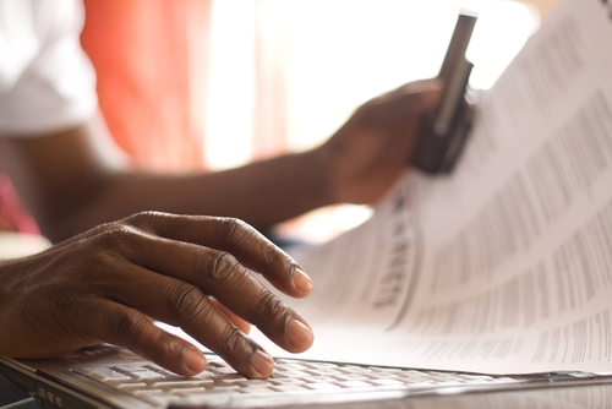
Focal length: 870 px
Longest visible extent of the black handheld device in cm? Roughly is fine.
14 centimeters

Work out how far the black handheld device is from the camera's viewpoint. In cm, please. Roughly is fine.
78 centimeters

